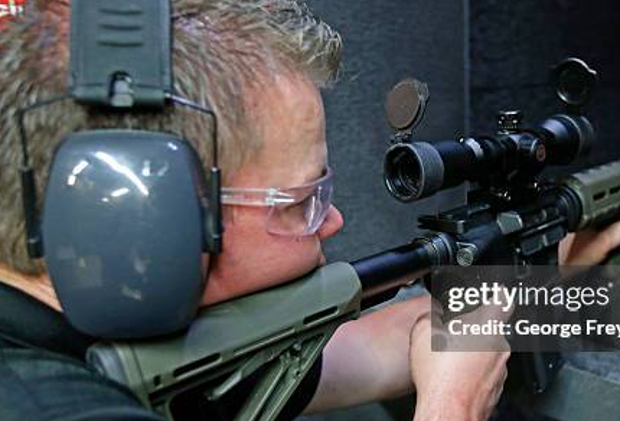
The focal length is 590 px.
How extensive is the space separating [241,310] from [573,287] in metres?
0.62

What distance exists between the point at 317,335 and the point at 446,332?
19 centimetres

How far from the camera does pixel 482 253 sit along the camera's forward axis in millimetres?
720

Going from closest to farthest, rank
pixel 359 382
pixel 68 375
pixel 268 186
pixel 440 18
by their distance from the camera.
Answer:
pixel 68 375
pixel 268 186
pixel 359 382
pixel 440 18

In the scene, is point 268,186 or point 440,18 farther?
point 440,18

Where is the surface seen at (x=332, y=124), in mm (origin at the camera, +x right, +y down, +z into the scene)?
(41, -153, 1057)

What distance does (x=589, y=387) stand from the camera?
857mm

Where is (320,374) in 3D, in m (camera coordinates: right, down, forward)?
(0.02, 0.22, 0.79)

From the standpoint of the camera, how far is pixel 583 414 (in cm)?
87

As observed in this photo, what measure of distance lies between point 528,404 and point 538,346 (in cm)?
13

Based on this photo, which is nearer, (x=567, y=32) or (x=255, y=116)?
(x=255, y=116)

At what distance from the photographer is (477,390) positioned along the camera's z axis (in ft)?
2.23

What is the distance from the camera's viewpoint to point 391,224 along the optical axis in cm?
119

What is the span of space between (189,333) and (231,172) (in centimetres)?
14

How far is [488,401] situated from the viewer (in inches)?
27.6

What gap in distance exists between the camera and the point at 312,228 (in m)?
0.60

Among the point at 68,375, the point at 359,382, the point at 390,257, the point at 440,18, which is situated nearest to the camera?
the point at 68,375

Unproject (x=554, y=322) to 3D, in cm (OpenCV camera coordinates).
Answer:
(37, 17, 88)

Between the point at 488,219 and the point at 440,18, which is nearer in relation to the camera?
the point at 488,219

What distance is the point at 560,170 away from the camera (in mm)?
1212

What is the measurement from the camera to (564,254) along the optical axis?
0.93m

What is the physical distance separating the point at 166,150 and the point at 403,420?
2.50 feet

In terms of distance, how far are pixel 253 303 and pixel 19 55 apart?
0.28 metres
